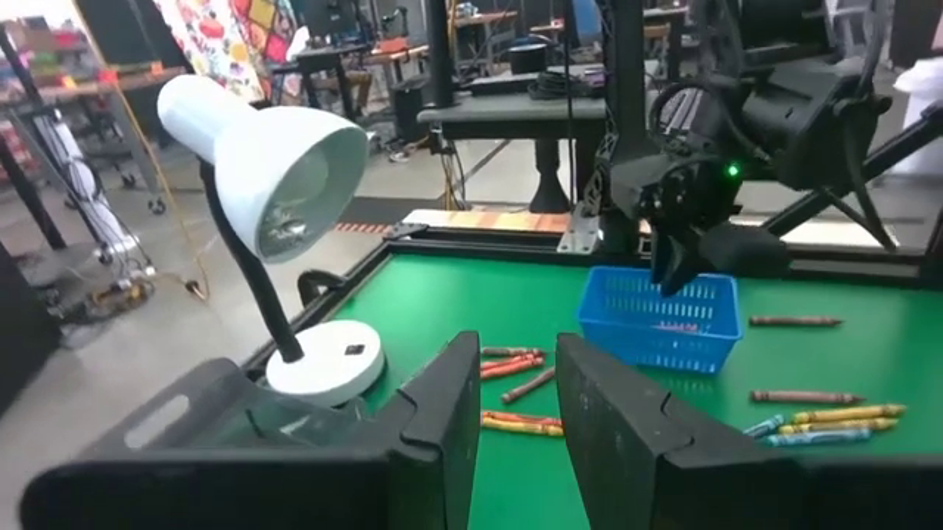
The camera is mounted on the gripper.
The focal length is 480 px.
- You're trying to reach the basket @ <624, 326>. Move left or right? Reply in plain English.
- To grasp the basket @ <624, 326>, the jaws have to slide right.
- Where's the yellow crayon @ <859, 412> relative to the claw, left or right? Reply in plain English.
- The lateral correction needed for the yellow crayon @ <859, 412> is to the right.
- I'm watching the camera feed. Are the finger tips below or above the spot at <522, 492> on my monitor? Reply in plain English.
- In the shot, the finger tips are above the spot at <522, 492>.
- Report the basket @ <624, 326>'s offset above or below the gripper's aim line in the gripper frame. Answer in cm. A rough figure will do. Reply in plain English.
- The up/down offset of the basket @ <624, 326> from the tool axis, in the gripper frame, is 16 centimeters down.
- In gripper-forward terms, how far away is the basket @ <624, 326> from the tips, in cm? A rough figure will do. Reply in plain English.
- In the gripper's forward direction, the gap from the tips to the basket @ <624, 326> measures 32 centimeters.
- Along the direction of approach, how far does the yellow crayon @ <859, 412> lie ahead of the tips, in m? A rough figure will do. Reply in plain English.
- To be level with the yellow crayon @ <859, 412>, the gripper must still advance 0.24 meters.
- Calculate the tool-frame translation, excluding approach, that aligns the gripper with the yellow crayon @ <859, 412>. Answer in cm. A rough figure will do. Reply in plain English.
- The in-plane displacement from the gripper axis to the yellow crayon @ <859, 412> amounts to 31 centimeters right and 20 centimeters down.
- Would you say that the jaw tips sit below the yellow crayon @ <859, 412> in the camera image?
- No.
